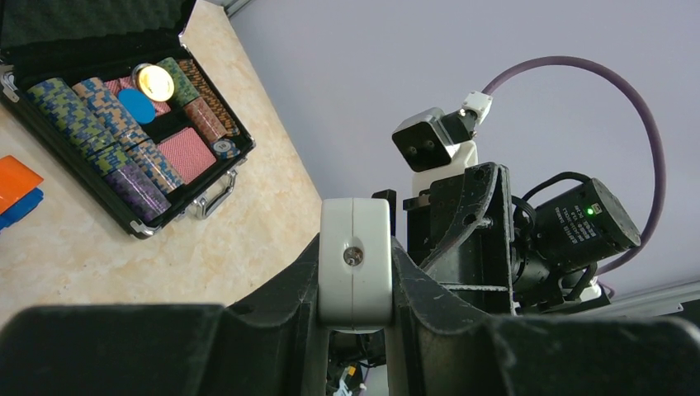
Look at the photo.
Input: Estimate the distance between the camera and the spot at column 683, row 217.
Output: 70.9 centimeters
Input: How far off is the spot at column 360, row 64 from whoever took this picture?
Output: 82.9 centimeters
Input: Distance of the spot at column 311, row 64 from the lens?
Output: 86.4 centimeters
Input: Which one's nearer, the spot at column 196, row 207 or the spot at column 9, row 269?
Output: the spot at column 9, row 269
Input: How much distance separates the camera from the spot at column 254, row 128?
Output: 74.5 centimeters
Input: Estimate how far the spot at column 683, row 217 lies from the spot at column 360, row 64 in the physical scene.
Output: 74.6 centimeters
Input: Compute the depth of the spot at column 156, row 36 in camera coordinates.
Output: 53.3 centimeters
